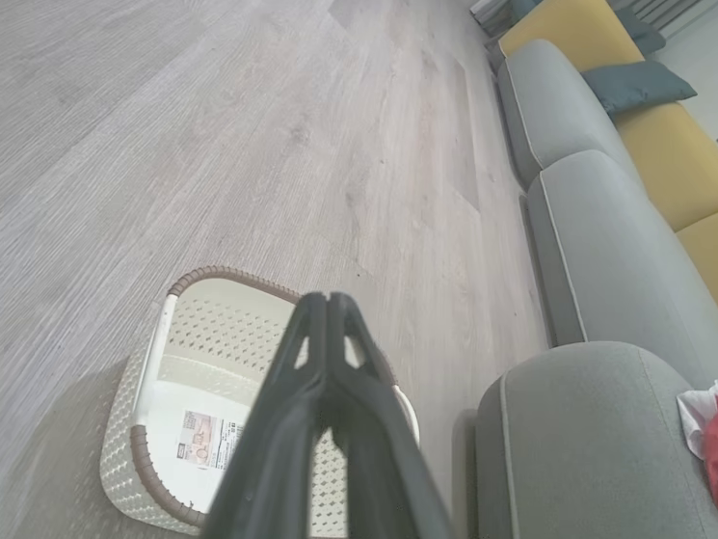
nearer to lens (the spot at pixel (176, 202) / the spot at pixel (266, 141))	the spot at pixel (176, 202)
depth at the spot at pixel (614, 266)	137.1 cm
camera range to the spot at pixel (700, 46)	323.3 cm
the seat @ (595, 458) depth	65.3 cm
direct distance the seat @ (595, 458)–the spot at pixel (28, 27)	99.8 cm
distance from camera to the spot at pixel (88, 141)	62.0 cm
